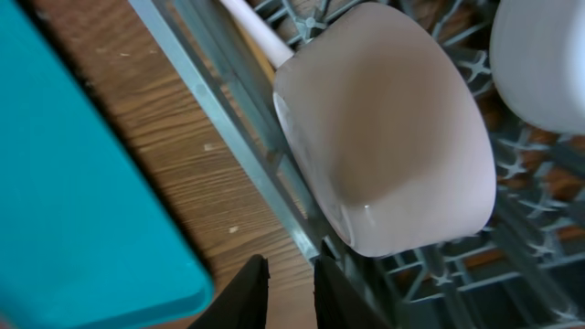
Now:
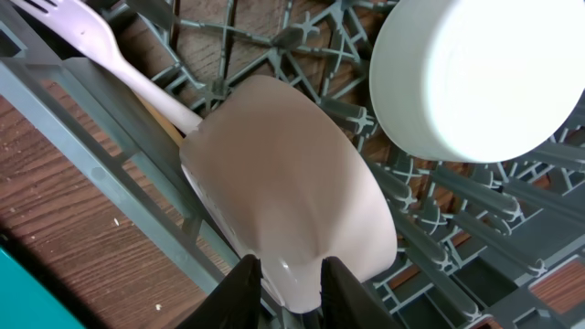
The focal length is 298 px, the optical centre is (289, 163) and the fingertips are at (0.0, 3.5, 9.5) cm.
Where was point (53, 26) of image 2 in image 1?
out of view
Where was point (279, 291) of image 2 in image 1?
[352, 230]
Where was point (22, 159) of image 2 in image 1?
[143, 79]
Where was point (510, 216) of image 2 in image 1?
out of view
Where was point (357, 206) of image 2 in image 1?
[459, 158]
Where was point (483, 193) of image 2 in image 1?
out of view
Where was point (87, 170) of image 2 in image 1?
[192, 85]
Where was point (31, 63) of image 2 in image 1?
out of view
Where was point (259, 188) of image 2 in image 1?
[343, 130]
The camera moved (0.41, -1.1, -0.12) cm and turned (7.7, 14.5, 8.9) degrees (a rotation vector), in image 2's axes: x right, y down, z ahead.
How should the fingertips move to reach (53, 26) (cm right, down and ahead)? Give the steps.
Same point in image 1: out of view, so can't triangulate
Estimated depth ≈ 15.2 cm
Right of the camera ≈ -12.2 cm
Down from the camera ≈ -7.1 cm
From the fingertips = (right, down, depth) - fingertips = (-12.2, -7.1, 15.2) - (0.0, 3.5, 9.5) = (-12.2, -10.6, 5.7) cm
Between the fingers? no
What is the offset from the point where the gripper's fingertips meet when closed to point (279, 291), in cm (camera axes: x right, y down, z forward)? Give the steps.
Same point in image 1: (352, 230)
Lens distortion: small
Without the rotation = (352, 230) rotated by (-7.7, -14.5, -8.9) degrees = (290, 266)
Disparity in y = 266 - 291 = -25 px
Pixels from centre = 266 - 163 = 103 px
Depth = (focal length * move down - pixels from centre * move ahead) / disparity = (298 * (-1.1) - 103 * (-0.12)) / (-25) = (-327.8 - (-12.36)) / (-25) = -315.44 / (-25) = 12.6 cm
Right of the camera = (x - centre x) * depth / focal length = (279 - 289) * 12.6 / 298 = -0.4 cm
Down from the camera = (y - centre y) * depth / focal length = (291 - 163) * 12.6 / 298 = 5.4 cm
From the fingertips = (right, down, depth) - fingertips = (-0.4, 5.4, 12.6) - (0.0, 3.5, 9.5) = (-0.4, 1.9, 3.1) cm
Between the fingers? no
